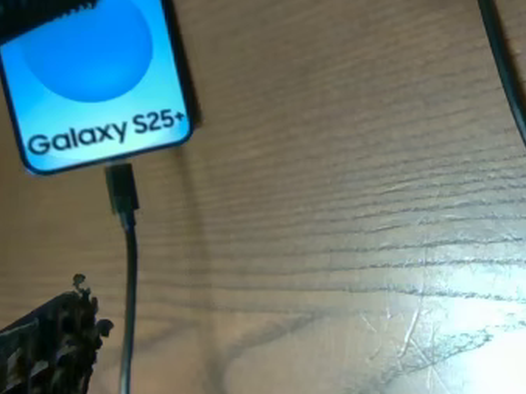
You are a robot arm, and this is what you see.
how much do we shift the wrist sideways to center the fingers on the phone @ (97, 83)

Roughly 10.8 centimeters to the left.

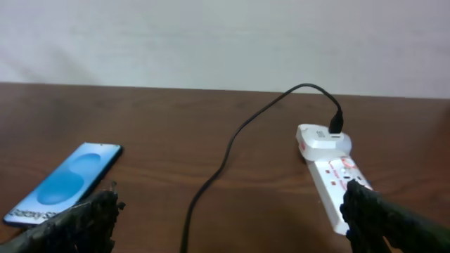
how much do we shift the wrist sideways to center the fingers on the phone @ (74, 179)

Roughly 21.0 centimeters to the left.

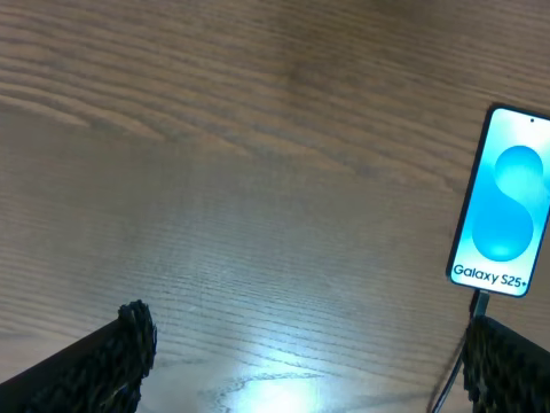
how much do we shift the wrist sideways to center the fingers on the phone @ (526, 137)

Roughly 18.6 centimeters to the right.

